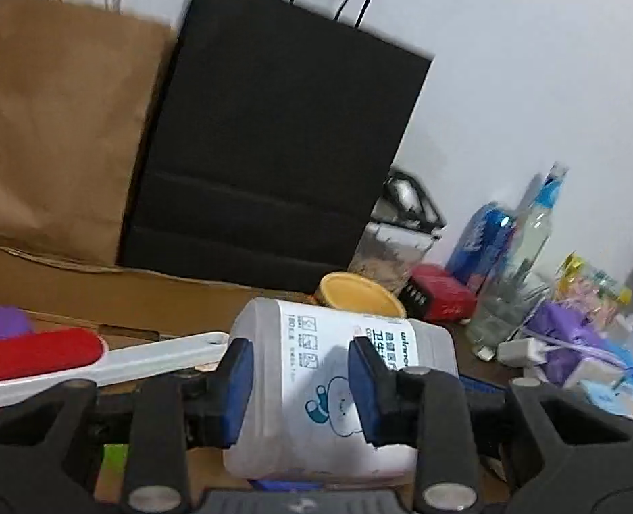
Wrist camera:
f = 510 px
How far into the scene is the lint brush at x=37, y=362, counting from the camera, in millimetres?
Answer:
321 millimetres or so.
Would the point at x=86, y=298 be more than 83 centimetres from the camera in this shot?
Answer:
No
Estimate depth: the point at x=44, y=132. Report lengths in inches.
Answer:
Maybe 18.1 inches.
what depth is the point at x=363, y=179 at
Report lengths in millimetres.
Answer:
The point at x=363, y=179 sits about 548 millimetres away.
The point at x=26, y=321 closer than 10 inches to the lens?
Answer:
No
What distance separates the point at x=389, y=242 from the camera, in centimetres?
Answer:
Looks like 60.1 centimetres.
